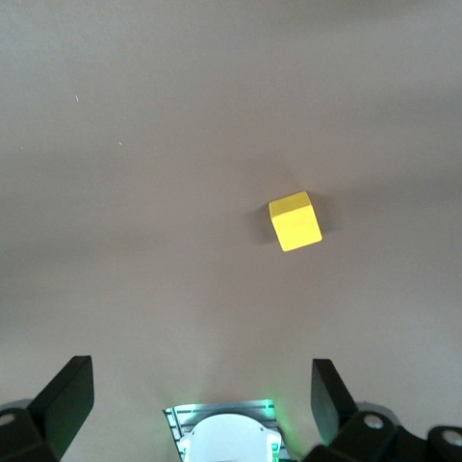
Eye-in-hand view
Before grasping the yellow block, does the gripper need to go left?

Nope.

Vertically, in the gripper's view, how far is the yellow block from the jaws' center line?

Up: 46 mm.

remaining end effector advance to the yellow block?

About 278 mm.

